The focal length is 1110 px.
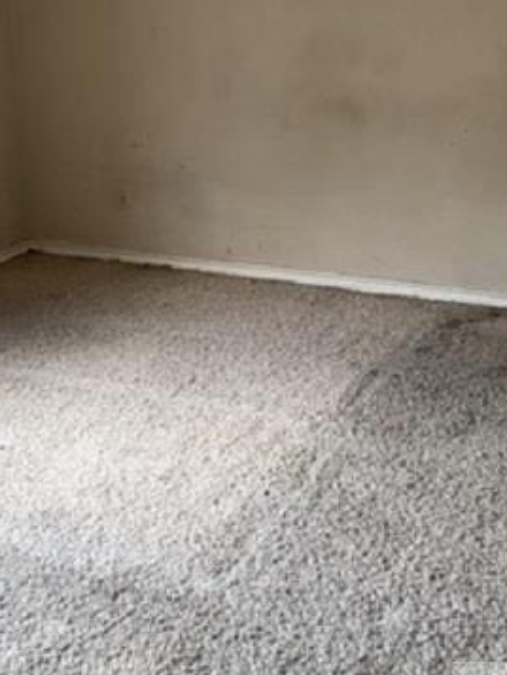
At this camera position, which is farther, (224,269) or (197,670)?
(224,269)

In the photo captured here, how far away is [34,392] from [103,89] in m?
1.58

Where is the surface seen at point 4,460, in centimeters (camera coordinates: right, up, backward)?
(-65, -32, -295)

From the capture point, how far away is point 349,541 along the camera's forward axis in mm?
2543

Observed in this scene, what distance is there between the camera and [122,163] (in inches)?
177

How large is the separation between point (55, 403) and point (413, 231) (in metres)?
1.51

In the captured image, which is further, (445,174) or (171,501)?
(445,174)

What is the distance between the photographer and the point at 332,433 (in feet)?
10.0

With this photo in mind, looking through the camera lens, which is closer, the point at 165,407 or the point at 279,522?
the point at 279,522

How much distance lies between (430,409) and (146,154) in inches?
71.8

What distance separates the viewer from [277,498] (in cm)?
273

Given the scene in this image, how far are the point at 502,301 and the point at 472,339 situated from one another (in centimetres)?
37

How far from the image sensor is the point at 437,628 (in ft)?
7.34

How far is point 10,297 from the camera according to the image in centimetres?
421

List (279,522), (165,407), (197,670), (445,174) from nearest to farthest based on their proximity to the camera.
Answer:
(197,670)
(279,522)
(165,407)
(445,174)

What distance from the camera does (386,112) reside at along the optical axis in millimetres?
3961

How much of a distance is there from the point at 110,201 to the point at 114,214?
0.06 metres

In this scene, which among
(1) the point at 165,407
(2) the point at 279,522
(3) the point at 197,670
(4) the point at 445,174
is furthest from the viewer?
(4) the point at 445,174

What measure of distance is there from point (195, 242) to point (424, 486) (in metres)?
1.97

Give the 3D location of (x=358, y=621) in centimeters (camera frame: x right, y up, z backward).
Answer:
(20, -54, -227)

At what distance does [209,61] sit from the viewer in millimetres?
4192

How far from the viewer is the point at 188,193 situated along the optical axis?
4.41 m

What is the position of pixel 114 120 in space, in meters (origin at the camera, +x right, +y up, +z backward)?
(-0.57, 0.89, -4.46)
